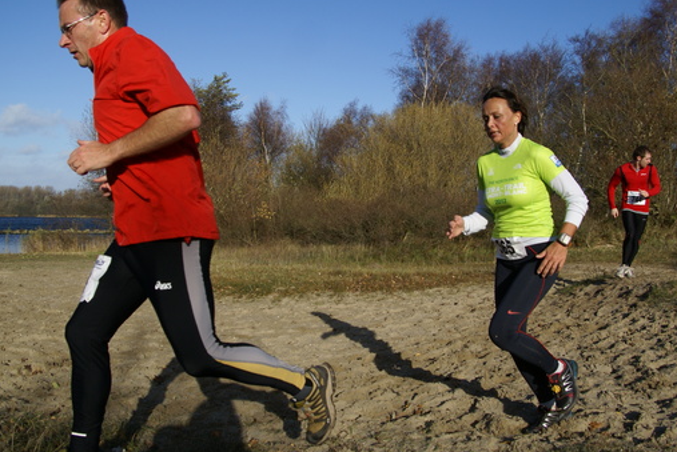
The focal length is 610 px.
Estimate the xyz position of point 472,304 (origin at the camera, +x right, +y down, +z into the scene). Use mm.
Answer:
(1972, 1164, 8981)

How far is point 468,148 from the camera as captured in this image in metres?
26.4

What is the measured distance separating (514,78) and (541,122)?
9492mm

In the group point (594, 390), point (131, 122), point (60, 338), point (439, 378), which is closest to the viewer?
point (131, 122)

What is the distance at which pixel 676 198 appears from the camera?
21974 millimetres

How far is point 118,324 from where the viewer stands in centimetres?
321

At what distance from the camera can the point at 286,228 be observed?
995 inches

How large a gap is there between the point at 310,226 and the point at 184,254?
67.7 ft

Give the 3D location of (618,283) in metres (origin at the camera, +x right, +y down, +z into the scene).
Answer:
(3.68, 0.75, 8.01)

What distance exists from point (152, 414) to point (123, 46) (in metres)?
2.89

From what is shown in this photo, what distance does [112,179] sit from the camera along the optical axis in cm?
305

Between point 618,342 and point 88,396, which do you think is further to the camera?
point 618,342

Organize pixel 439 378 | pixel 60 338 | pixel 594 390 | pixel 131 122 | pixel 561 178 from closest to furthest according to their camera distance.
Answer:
pixel 131 122 < pixel 561 178 < pixel 594 390 < pixel 439 378 < pixel 60 338

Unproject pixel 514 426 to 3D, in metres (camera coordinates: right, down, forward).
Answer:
(1.19, 1.36, 4.11)

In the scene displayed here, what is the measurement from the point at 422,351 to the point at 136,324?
165 inches

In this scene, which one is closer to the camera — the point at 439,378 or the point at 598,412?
the point at 598,412

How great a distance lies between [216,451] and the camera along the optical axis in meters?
3.76

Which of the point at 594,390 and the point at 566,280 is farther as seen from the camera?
the point at 566,280

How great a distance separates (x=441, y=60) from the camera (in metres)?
34.2

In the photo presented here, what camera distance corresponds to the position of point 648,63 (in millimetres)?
23191

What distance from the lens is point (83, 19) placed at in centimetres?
311

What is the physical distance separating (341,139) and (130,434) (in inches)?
1304

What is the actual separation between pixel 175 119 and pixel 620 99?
895 inches
